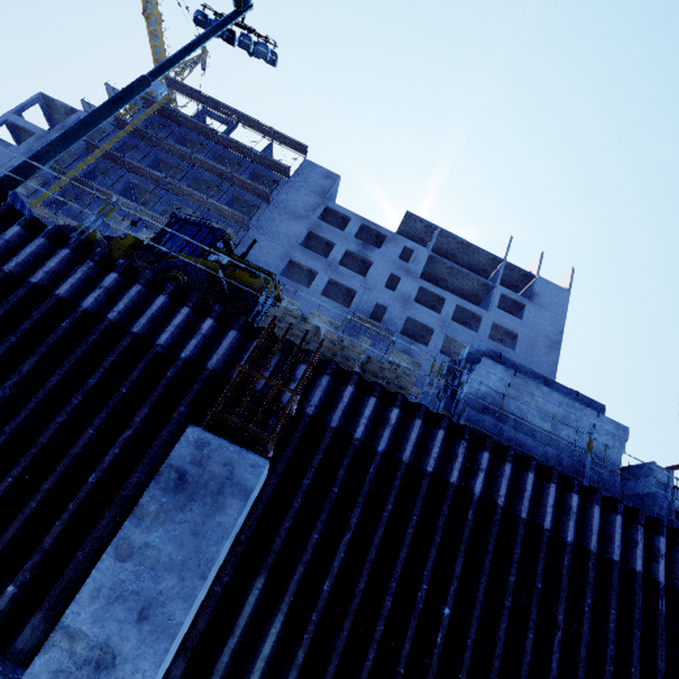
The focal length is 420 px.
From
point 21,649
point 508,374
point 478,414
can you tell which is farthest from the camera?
point 508,374

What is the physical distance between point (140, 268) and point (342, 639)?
11.2 metres

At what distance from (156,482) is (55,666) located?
3.26 feet

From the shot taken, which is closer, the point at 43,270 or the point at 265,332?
the point at 265,332

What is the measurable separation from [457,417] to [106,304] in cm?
764

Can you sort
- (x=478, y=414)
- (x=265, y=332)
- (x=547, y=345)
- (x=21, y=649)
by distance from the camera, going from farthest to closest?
(x=547, y=345)
(x=478, y=414)
(x=21, y=649)
(x=265, y=332)

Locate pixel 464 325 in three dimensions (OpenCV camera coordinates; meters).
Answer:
(13.29, -1.40, 43.37)

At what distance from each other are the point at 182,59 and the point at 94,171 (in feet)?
115

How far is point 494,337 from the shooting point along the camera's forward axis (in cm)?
4284

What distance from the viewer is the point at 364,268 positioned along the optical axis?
4288 centimetres

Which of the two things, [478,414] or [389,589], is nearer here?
[389,589]

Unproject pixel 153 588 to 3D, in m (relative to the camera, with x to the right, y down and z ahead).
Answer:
(-1.08, 1.46, 2.48)

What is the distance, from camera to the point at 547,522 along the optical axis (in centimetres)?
757

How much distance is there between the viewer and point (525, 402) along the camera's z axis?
9535mm

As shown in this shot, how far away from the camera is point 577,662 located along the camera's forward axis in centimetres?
655

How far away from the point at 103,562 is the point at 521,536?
23.6 feet

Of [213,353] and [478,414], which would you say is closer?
[213,353]

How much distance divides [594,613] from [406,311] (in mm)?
32734

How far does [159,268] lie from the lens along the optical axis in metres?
11.3

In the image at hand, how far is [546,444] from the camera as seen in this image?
30.0 feet

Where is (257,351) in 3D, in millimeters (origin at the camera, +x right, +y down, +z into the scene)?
(-667, 109, 3539)

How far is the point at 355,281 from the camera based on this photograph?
3938 centimetres

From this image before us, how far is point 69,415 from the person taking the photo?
7063 mm
